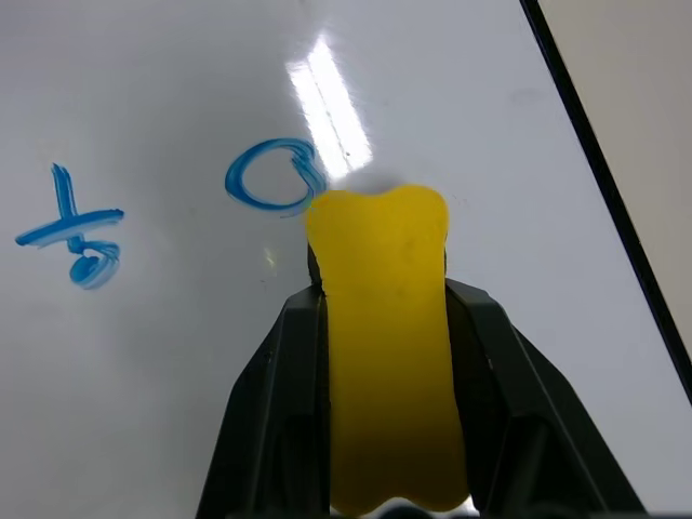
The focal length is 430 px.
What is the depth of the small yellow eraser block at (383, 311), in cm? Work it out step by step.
True size: about 5.6 cm
Opposite edges: (375, 196), (397, 495)
Size in the image = sqrt((397 - 375)^2 + (495 - 196)^2) = 300 px
Depth = focal length * true size / size in the image = 430 * 5.6 / 300 = 8.0 cm
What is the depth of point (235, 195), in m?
0.12
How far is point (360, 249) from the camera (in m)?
0.09
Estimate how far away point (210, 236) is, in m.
0.12
